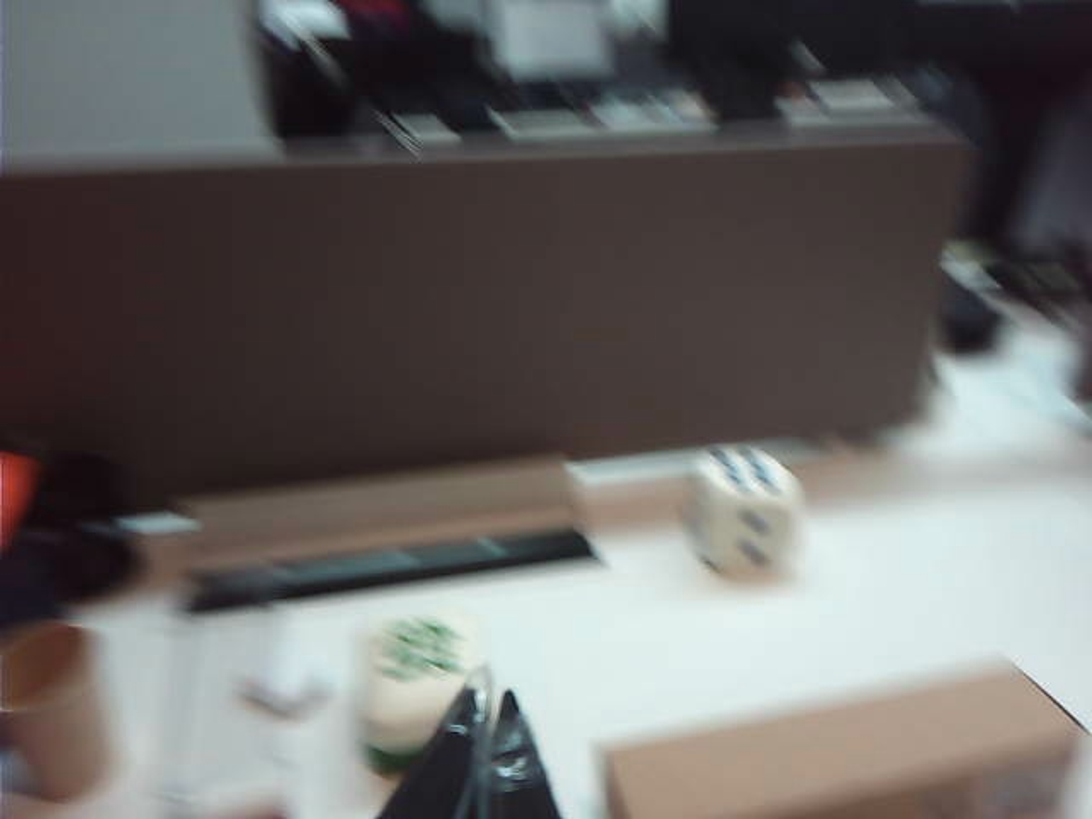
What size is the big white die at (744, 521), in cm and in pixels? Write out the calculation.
True size ≈ 11.5 cm
Edges: (744, 447), (744, 574)
Size in pixels = 574 − 447 = 127 px
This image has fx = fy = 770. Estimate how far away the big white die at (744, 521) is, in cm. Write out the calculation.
Depth = focal length × true size ÷ size in pixels = 770 × 11.5 ÷ 127 = 69.7 cm
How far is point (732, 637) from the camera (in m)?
0.63
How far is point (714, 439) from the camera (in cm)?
84.1
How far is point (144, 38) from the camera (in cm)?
138.1
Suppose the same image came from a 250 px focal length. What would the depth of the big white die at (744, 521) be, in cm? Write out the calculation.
Depth = focal length × true size ÷ size in pixels = 250 × 11.5 ÷ 127 = 22.6 cm
